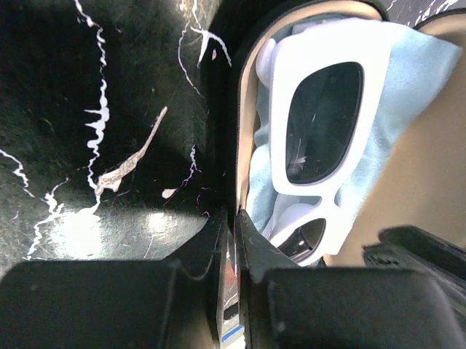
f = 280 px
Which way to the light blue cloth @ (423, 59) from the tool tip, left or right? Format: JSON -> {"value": "right"}
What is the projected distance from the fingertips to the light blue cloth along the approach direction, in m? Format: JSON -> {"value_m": 0.011}
